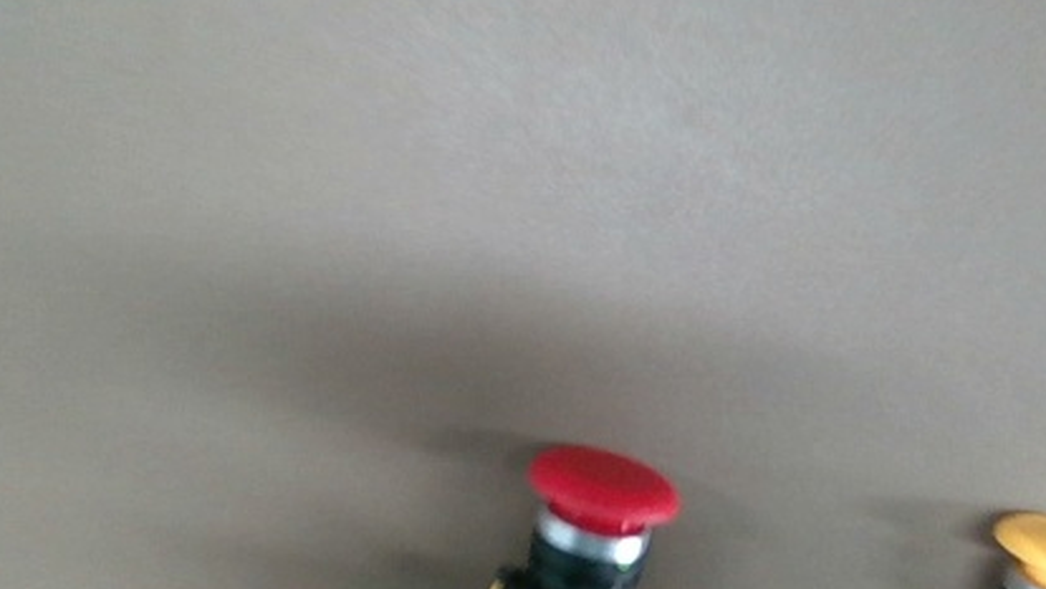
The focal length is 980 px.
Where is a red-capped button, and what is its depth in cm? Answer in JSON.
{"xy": [600, 491], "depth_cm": 24.7}
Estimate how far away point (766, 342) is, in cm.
26.4
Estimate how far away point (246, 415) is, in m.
0.267
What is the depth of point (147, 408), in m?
0.267
